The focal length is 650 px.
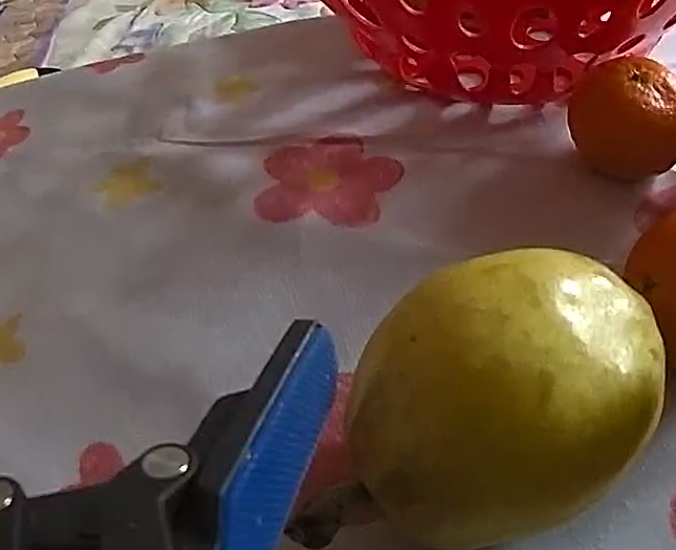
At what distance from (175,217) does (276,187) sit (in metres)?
0.04

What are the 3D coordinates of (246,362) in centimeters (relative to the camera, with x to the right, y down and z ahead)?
(-2.7, 2.5, 18.4)

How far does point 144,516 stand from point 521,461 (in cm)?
6.4

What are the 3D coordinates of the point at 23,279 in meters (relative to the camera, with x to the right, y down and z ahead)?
(-0.118, 0.006, 0.219)

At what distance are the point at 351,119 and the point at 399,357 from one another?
6.25 inches

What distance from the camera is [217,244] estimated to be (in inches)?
8.58

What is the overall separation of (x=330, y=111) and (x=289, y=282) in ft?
0.30

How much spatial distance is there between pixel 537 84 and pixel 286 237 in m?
0.11

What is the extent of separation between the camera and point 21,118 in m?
0.29

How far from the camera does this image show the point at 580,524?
0.450ft

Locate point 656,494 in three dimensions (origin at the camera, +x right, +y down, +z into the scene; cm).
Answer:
(7.3, 5.7, 13.7)

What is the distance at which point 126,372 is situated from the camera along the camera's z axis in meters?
0.19

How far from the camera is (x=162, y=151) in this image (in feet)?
0.85

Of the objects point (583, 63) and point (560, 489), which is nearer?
point (560, 489)

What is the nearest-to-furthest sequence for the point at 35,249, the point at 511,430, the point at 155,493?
the point at 155,493 < the point at 511,430 < the point at 35,249

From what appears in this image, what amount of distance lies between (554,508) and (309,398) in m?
0.05

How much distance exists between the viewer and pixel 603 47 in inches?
7.78

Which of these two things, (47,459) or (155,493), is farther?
(47,459)

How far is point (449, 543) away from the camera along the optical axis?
11.9 cm

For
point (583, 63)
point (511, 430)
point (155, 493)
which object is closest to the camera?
point (155, 493)

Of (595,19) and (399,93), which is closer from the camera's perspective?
(595,19)

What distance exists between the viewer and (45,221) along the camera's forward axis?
0.24 meters

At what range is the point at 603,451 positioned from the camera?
0.353 ft
